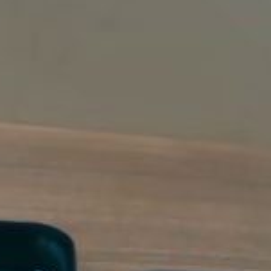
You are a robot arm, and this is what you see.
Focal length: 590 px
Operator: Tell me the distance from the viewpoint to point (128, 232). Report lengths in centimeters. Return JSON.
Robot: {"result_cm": 45.0}
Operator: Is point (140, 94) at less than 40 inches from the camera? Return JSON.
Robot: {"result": true}
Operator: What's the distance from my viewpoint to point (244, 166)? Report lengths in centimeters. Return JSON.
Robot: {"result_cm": 59.5}
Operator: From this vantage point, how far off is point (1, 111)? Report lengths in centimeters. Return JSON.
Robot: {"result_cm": 60.0}
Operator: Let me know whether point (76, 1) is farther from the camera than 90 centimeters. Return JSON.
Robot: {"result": false}
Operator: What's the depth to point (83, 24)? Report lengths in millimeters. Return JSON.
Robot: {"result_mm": 571}
